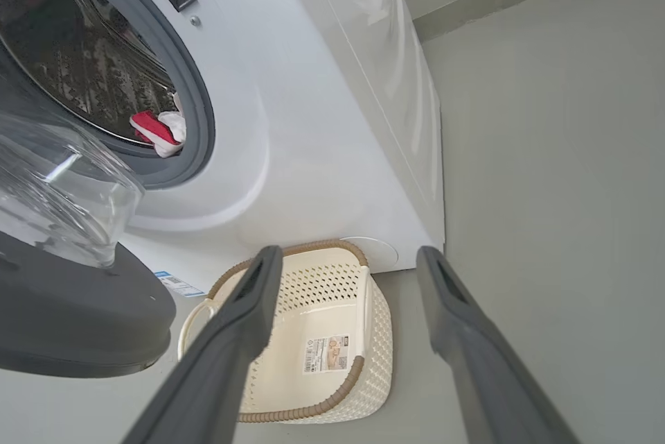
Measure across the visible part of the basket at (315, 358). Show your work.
Actual size ≈ 22.6 cm
Endpoints: (315, 422), (317, 242)
Size in pixels = √((317 − 315)² + (422 − 242)²) = 180 px
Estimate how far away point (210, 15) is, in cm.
27.9
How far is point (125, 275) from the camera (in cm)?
32.7
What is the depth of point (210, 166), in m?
0.436
